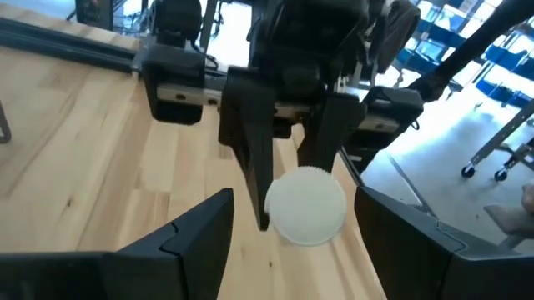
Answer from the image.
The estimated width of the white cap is 0.025 m.
